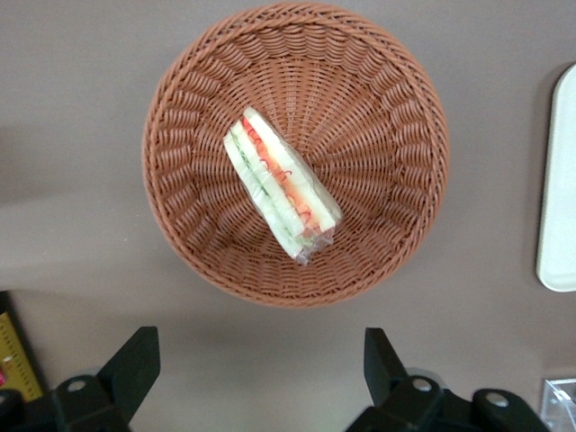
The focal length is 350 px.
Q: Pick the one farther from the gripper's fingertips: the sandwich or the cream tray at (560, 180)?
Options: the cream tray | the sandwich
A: the cream tray
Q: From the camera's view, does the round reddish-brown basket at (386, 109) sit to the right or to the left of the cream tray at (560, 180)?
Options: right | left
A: left
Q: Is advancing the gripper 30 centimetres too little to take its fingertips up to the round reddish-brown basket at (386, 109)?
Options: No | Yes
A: No
